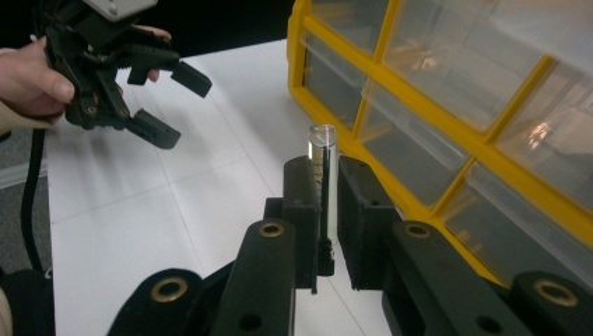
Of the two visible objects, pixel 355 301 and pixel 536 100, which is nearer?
pixel 536 100

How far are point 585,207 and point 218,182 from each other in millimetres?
294

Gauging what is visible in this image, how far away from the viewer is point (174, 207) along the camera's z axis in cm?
30.2

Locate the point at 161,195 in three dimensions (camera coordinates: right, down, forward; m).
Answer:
(-0.137, 0.028, 0.310)

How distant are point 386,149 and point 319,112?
0.108m

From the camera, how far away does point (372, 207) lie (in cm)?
7.3

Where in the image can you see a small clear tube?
(322, 150)

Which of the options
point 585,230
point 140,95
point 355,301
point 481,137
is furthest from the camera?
point 140,95

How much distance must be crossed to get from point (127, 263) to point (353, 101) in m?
0.272

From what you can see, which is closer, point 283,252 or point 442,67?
point 283,252

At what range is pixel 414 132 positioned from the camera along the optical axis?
26.6 centimetres

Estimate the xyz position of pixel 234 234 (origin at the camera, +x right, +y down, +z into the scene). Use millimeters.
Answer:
(-58, 63, 288)

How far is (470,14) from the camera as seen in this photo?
0.200 meters

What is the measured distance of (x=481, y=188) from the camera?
0.742ft

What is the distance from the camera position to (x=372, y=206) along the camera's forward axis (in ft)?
0.241

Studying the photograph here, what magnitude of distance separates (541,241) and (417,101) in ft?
0.438

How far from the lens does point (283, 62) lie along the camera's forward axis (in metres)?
0.503

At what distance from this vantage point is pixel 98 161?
0.332 metres
